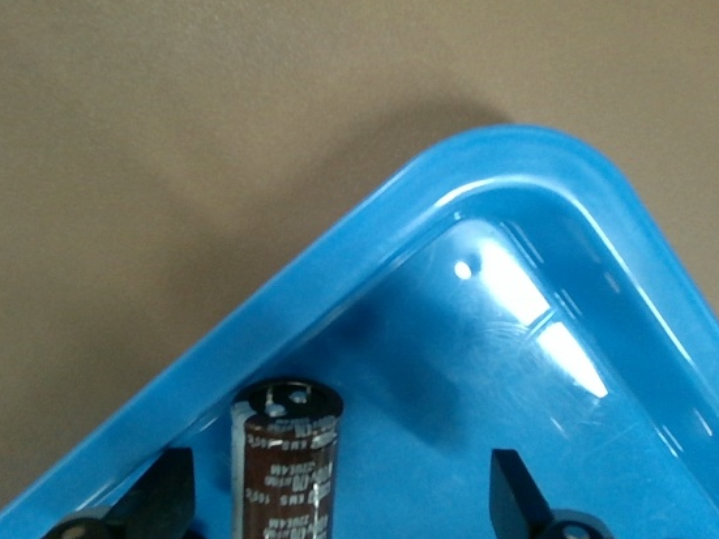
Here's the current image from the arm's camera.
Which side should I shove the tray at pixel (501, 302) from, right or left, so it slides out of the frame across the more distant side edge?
right
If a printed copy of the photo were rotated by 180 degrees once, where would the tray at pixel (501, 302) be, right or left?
left
